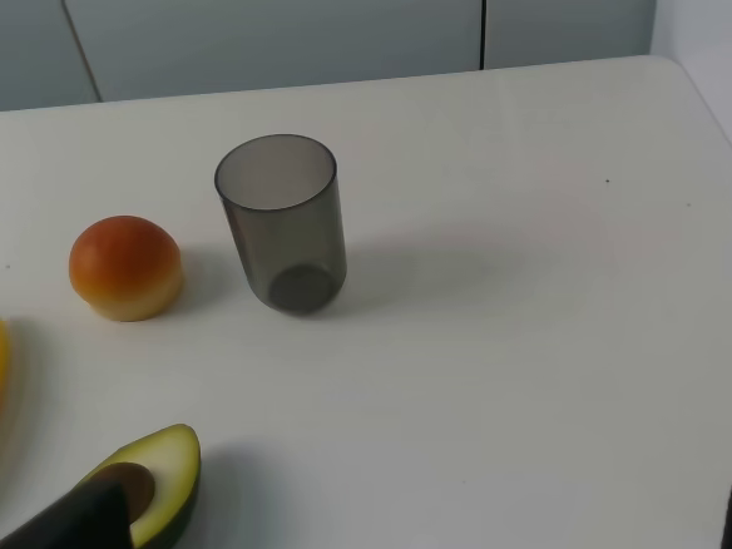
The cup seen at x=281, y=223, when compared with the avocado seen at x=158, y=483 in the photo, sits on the right.
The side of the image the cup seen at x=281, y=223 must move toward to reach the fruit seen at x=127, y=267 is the left.
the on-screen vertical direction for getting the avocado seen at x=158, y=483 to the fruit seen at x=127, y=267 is up
